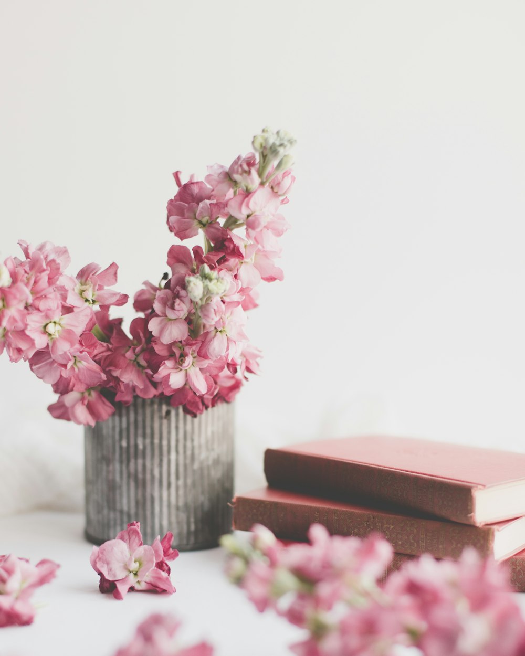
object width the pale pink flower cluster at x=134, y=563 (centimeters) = 5.0
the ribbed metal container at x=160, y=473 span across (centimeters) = 10.0
